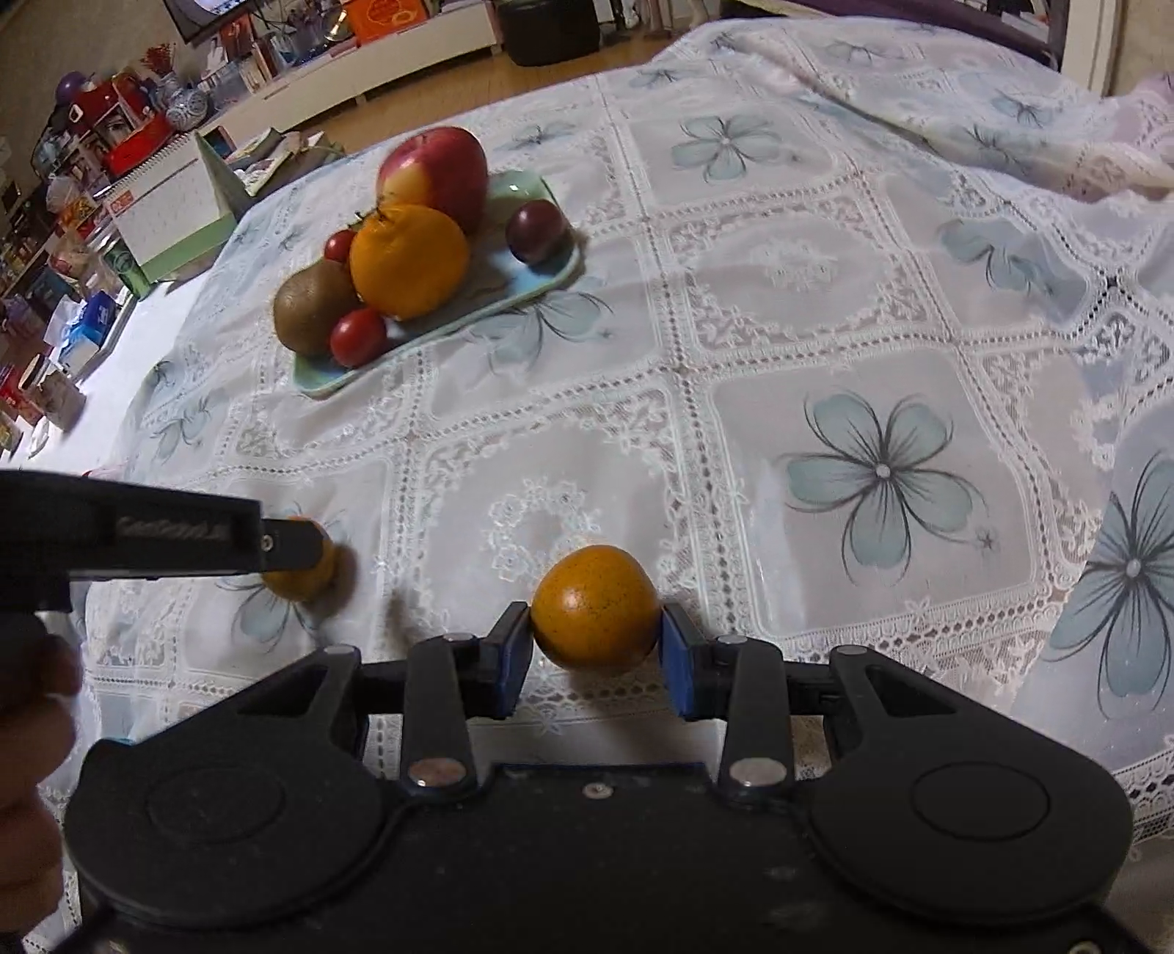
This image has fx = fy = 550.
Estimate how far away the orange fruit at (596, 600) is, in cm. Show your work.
Actual size: about 3.3 cm
Edge pixels: (589, 671), (603, 545)
Size in pixels = sqrt((603 - 589)^2 + (671 - 545)^2) = 127 px
Depth = focal length * actual size / size in pixels = 550 * 3.3 / 127 = 14.3 cm
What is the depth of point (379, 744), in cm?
16.9
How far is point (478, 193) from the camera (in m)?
0.313
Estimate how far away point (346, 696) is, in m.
0.073
